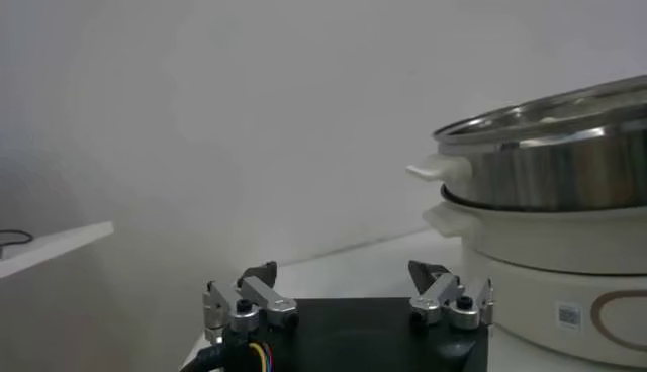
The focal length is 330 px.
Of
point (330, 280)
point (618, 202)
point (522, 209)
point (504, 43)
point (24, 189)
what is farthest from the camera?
point (24, 189)

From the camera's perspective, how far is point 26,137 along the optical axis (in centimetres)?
67.0

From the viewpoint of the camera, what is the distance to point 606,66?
2.127 feet

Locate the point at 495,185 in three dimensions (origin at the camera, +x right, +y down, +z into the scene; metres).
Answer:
(0.152, -0.003, 0.297)

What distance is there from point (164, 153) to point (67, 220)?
0.871 ft

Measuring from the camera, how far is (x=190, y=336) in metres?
0.761

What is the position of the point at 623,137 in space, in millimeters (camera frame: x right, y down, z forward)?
(204, -35, 226)

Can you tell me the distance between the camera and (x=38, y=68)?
0.643 metres

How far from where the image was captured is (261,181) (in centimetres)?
69.1

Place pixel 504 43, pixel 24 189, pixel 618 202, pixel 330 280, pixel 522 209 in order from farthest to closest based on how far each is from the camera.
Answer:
1. pixel 24 189
2. pixel 504 43
3. pixel 330 280
4. pixel 522 209
5. pixel 618 202

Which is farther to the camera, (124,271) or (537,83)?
(124,271)

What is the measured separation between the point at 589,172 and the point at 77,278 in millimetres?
917

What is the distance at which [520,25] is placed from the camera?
2.086 ft

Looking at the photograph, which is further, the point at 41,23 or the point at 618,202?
the point at 41,23

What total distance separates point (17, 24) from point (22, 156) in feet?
0.826

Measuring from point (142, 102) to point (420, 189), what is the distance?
59.2 centimetres

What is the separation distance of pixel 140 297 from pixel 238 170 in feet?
1.220

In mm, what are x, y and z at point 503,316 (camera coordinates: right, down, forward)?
(182, 131, 337)

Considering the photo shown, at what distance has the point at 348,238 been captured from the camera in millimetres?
717

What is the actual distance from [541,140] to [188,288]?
0.724m

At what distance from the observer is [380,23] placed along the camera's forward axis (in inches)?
24.97

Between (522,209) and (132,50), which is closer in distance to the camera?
(522,209)

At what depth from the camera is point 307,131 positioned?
67.3 centimetres
